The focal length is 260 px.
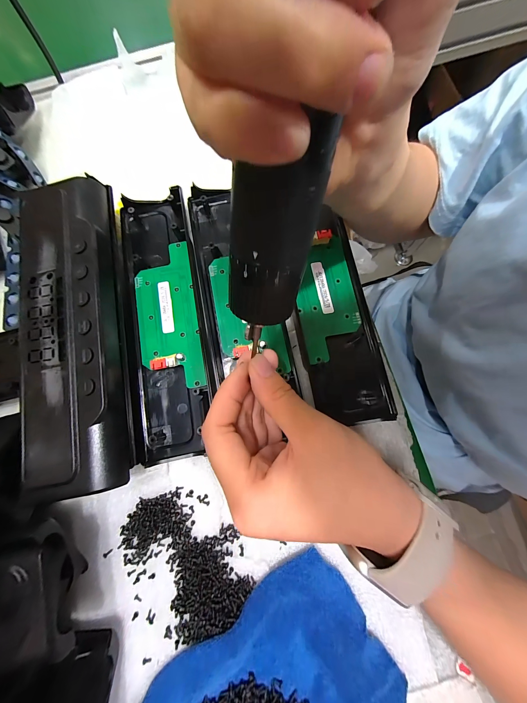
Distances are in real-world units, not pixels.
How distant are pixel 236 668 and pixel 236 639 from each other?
2.3 centimetres

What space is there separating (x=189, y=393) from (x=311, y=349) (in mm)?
111

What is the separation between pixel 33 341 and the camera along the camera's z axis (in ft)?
0.61

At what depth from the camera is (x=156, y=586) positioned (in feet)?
0.65

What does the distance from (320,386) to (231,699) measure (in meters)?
0.23

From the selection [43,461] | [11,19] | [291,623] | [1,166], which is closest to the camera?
[43,461]

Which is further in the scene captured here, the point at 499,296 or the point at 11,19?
the point at 11,19

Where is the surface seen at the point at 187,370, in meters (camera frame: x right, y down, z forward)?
(-0.065, 0.016, 0.221)

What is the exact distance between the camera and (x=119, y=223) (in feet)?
0.87

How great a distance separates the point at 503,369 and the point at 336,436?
14.5 centimetres

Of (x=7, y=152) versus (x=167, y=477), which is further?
(x=7, y=152)

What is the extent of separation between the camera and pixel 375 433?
8.37 inches

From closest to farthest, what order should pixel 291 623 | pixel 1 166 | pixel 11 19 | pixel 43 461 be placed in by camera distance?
pixel 43 461
pixel 291 623
pixel 1 166
pixel 11 19

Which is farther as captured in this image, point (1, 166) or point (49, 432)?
point (1, 166)

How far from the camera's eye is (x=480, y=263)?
190mm

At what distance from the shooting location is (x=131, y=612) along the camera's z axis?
0.631ft

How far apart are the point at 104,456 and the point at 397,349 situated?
1.101 feet

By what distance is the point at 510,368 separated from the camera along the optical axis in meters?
0.18

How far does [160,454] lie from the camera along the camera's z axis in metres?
0.21

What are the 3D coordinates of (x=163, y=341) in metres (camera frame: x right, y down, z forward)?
(-0.088, -0.009, 0.227)

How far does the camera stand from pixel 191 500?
0.21 metres

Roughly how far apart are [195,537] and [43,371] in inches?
6.59

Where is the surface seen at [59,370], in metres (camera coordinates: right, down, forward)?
(-0.142, 0.014, 0.179)
